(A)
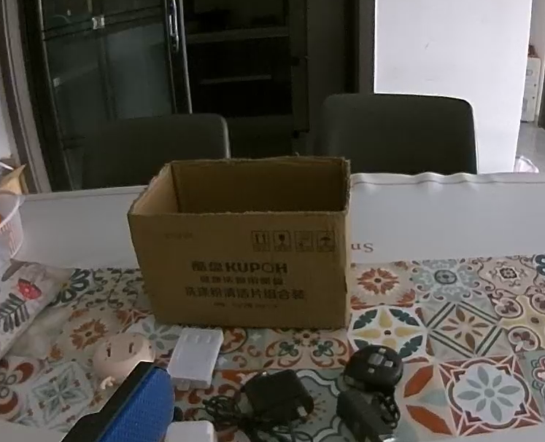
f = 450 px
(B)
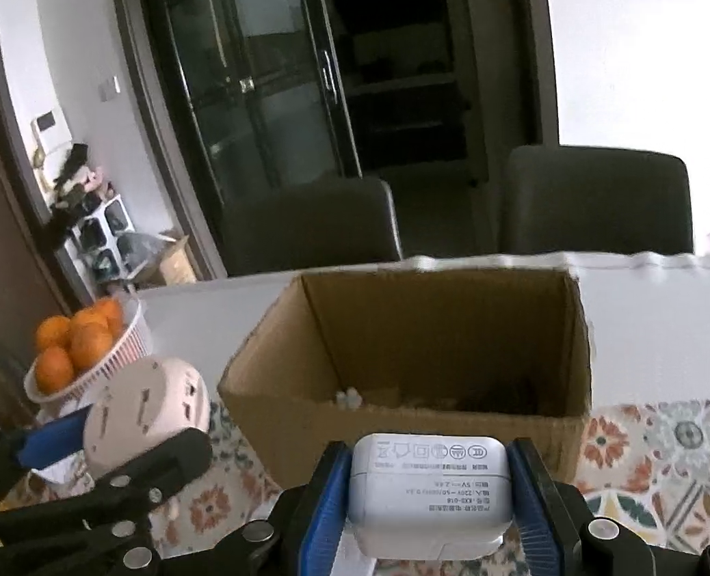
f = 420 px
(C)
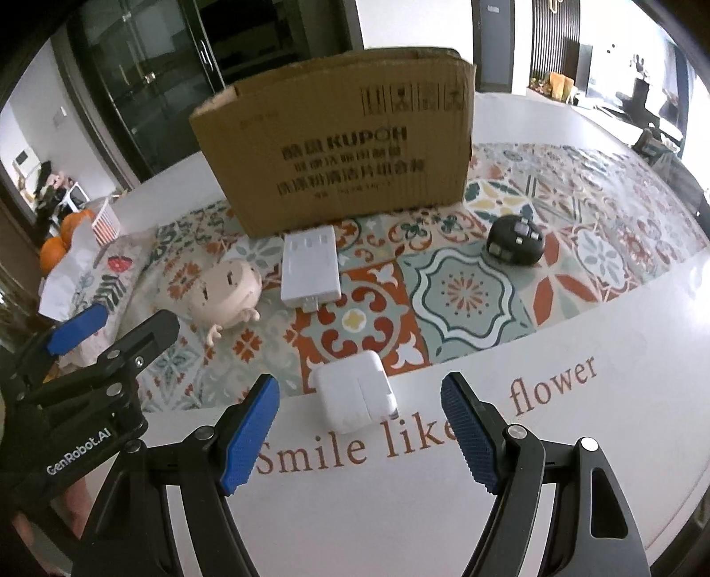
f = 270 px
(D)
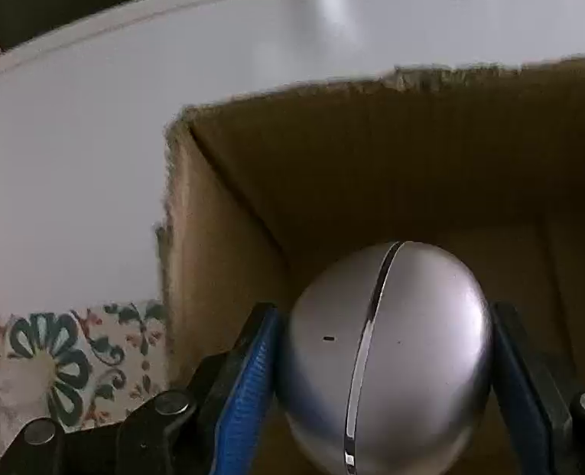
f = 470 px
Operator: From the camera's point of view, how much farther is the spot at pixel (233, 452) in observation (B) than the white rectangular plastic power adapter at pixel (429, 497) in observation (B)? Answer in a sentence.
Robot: The camera's distance to the spot at pixel (233, 452) in observation (B) is greater than its distance to the white rectangular plastic power adapter at pixel (429, 497) in observation (B) by 33.1 cm.
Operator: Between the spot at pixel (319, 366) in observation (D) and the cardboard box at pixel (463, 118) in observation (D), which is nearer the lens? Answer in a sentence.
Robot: Comparing the cardboard box at pixel (463, 118) in observation (D) and the spot at pixel (319, 366) in observation (D), the smaller distance from the camera belongs to the spot at pixel (319, 366) in observation (D).
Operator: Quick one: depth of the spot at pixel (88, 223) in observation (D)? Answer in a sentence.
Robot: The spot at pixel (88, 223) in observation (D) appears at a camera distance of 33.6 cm.
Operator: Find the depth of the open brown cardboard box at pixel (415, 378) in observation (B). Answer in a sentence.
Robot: Measured from the camera, the open brown cardboard box at pixel (415, 378) in observation (B) is 39.8 cm away.
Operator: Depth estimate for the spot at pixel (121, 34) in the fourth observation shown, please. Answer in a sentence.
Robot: As far as I can tell, the spot at pixel (121, 34) in the fourth observation shown is 40.0 cm from the camera.
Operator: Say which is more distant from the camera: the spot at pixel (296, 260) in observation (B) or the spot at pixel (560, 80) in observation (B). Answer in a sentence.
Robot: Between the spot at pixel (296, 260) in observation (B) and the spot at pixel (560, 80) in observation (B), the greater distance from the camera belongs to the spot at pixel (560, 80) in observation (B).
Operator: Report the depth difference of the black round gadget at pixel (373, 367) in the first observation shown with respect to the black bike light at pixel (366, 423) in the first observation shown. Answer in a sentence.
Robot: Along the optical axis, the black round gadget at pixel (373, 367) in the first observation shown is offset behind the black bike light at pixel (366, 423) in the first observation shown by 5.7 cm.
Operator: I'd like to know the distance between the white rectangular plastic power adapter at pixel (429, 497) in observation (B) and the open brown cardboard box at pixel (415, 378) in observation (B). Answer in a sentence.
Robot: The Euclidean distance from the white rectangular plastic power adapter at pixel (429, 497) in observation (B) to the open brown cardboard box at pixel (415, 378) in observation (B) measures 31.3 cm.
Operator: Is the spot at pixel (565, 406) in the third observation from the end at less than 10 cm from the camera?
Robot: No
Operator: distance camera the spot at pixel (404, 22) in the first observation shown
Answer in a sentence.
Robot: From where the picture was taken, the spot at pixel (404, 22) in the first observation shown is about 144.3 cm away.
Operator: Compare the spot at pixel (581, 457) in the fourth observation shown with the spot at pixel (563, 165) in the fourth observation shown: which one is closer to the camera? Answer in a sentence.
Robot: Between the spot at pixel (581, 457) in the fourth observation shown and the spot at pixel (563, 165) in the fourth observation shown, the one closer to the camera is the spot at pixel (581, 457) in the fourth observation shown.
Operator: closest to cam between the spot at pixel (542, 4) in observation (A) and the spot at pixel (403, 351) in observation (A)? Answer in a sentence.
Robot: Of the spot at pixel (542, 4) in observation (A) and the spot at pixel (403, 351) in observation (A), the one in front from the camera's view is the spot at pixel (403, 351) in observation (A).
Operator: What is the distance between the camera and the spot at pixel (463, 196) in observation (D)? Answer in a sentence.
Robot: From the lens, the spot at pixel (463, 196) in observation (D) is about 21.9 cm away.
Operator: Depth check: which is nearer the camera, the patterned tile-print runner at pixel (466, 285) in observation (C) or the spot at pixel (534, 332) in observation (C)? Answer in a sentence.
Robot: Comparing the patterned tile-print runner at pixel (466, 285) in observation (C) with the spot at pixel (534, 332) in observation (C), the nearer to the camera is the spot at pixel (534, 332) in observation (C).
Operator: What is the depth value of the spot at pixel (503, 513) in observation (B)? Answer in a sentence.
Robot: The z-distance from the camera to the spot at pixel (503, 513) in observation (B) is 8.5 cm.
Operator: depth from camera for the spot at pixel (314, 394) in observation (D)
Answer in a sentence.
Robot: The range from the camera to the spot at pixel (314, 394) in observation (D) is 9.8 cm.
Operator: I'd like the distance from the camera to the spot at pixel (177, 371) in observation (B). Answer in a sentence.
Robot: In camera coordinates, the spot at pixel (177, 371) in observation (B) has a depth of 16.5 cm.
